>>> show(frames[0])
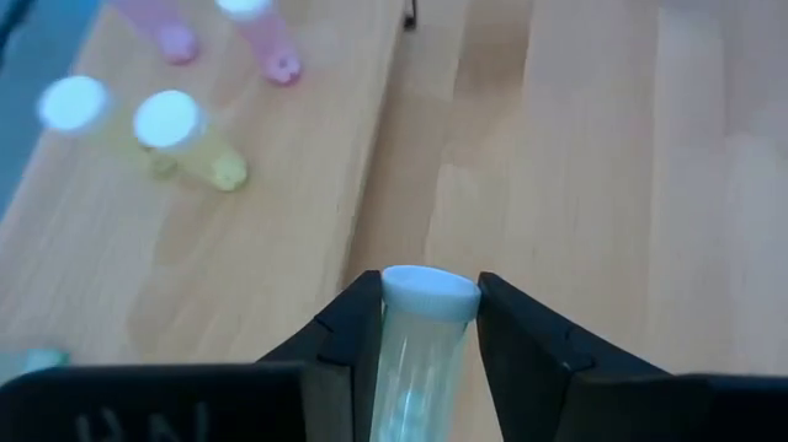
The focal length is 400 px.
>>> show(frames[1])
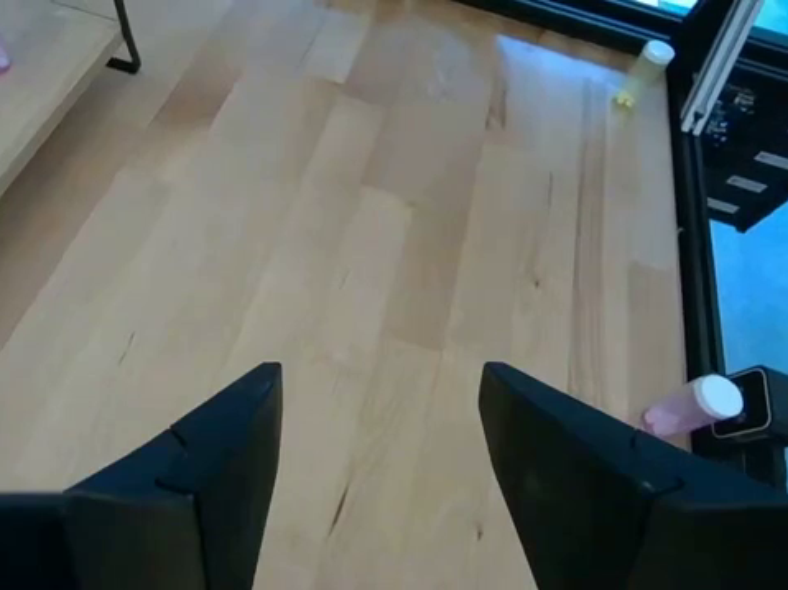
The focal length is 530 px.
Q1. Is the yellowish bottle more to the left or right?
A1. right

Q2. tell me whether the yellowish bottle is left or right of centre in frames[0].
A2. left

